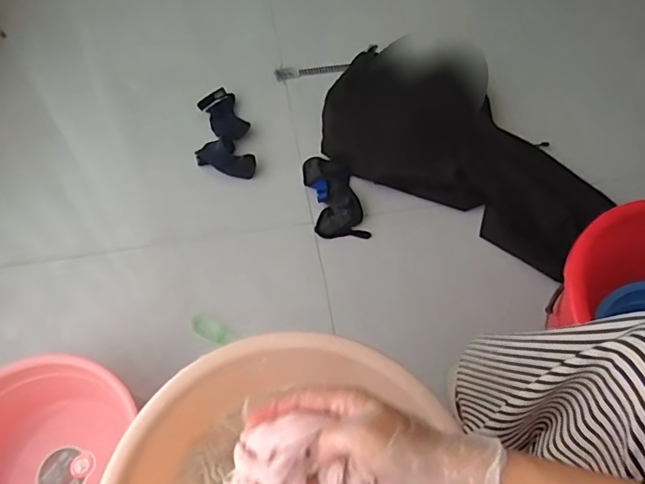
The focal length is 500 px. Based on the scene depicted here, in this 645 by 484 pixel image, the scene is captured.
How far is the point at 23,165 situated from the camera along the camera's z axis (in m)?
1.425

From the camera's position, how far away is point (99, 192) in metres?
1.889

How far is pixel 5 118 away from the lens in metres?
1.362

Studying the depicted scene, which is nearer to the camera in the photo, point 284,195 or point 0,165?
point 284,195

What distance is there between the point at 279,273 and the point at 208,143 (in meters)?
0.337

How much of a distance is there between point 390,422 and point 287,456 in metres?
0.080

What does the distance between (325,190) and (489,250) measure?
1.102 ft

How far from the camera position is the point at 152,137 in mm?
2183

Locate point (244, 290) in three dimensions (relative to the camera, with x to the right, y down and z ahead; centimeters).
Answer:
(-14.9, 9.2, 94.5)

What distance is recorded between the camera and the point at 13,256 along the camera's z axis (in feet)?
4.463

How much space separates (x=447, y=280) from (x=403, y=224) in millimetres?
139

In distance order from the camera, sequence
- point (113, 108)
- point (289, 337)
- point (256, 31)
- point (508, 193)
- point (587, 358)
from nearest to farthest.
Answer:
point (587, 358), point (289, 337), point (508, 193), point (256, 31), point (113, 108)

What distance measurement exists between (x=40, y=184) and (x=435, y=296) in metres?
1.222

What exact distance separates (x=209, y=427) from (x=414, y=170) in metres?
0.676

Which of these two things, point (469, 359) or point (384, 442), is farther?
point (469, 359)

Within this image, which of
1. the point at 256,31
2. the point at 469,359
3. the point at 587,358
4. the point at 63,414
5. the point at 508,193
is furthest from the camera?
the point at 256,31

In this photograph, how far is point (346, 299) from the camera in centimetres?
90.8

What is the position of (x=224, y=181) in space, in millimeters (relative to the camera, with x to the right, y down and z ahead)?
(-207, -128, 1055)

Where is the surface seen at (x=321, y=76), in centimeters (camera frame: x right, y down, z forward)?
(-0.2, -40.5, 122.0)

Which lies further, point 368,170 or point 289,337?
point 368,170

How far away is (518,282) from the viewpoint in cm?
91.2

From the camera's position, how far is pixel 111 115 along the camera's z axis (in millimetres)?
2105

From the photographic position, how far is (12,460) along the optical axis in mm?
757
